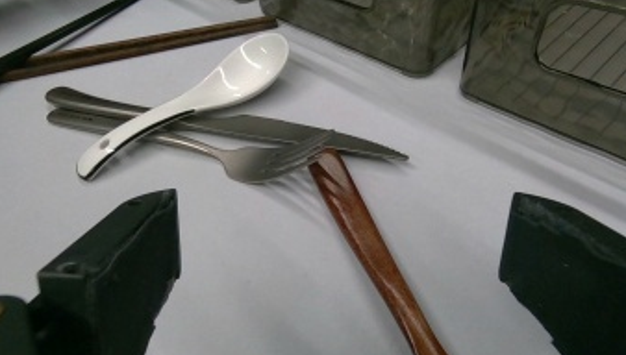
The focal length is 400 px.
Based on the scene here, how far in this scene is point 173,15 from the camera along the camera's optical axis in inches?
12.78

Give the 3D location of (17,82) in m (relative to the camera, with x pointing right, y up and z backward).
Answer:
(-0.211, 0.068, -0.279)

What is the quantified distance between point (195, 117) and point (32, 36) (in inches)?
8.61

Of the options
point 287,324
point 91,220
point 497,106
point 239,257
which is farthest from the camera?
point 497,106

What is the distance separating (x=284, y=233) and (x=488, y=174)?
0.09m

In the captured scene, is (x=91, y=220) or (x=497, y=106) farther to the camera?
(x=497, y=106)

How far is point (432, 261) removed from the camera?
15.5 cm

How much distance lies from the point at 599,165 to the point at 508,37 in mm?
68

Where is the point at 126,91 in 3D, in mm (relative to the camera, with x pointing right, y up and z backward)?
(-121, 56, -257)

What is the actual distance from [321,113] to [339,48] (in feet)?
0.21

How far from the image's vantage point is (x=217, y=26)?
0.29 metres

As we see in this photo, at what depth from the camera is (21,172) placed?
21.4cm

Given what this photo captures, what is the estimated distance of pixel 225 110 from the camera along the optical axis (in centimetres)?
23.2

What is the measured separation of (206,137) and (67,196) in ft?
0.25

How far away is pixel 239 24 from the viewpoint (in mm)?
291

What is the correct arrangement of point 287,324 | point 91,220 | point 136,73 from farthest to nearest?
point 136,73, point 91,220, point 287,324

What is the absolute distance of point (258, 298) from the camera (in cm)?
15.2

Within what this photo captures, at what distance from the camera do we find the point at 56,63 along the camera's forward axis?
28.5cm

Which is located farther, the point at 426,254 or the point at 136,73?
the point at 136,73

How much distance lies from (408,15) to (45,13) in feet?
1.10

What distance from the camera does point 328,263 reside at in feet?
0.52

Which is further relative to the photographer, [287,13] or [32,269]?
[287,13]

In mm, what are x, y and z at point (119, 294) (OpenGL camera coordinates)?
(-32, -19, -64)
